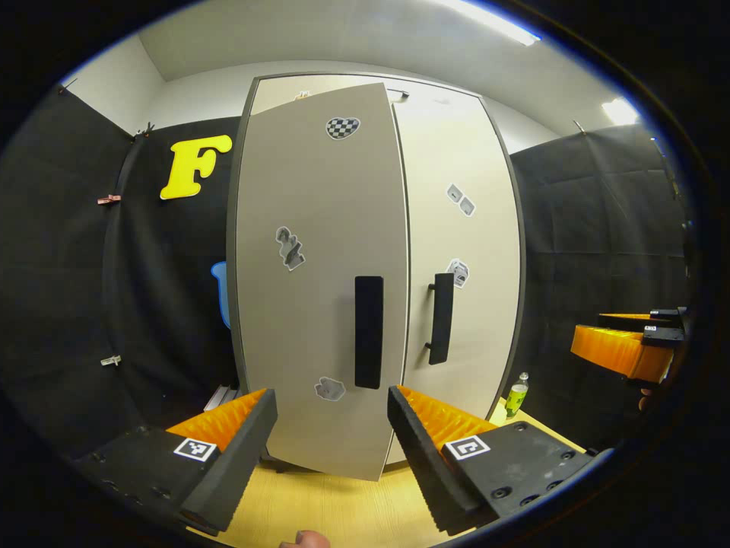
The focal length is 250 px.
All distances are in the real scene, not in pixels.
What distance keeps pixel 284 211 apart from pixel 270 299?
14.6cm

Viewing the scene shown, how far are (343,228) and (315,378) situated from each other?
0.242 metres

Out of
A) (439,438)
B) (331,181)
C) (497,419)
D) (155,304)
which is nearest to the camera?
(439,438)

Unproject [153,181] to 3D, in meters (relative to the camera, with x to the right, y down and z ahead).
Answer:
(-0.837, -0.444, 0.637)

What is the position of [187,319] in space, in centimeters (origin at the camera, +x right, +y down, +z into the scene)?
(-66.7, 19.7, 72.8)

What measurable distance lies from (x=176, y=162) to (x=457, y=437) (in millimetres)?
1175

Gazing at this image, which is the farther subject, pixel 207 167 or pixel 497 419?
pixel 207 167

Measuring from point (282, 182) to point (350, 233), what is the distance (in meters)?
0.141

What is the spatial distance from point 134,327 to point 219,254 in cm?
50.5

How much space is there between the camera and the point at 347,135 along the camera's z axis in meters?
0.287

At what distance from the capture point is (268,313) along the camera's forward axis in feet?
1.106

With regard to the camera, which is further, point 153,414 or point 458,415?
point 153,414

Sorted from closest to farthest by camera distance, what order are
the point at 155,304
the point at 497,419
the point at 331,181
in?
1. the point at 331,181
2. the point at 497,419
3. the point at 155,304

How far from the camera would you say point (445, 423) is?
9.1 centimetres

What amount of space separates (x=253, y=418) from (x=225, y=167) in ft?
3.313

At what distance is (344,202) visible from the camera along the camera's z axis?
11.57 inches

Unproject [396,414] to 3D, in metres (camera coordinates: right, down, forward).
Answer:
(0.021, 0.090, 0.116)

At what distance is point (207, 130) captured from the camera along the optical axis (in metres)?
0.711

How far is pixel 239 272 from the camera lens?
1.141ft

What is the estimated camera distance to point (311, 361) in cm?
32.0

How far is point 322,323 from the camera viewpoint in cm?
31.2

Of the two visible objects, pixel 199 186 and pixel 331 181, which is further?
pixel 199 186

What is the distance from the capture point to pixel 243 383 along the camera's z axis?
361 mm
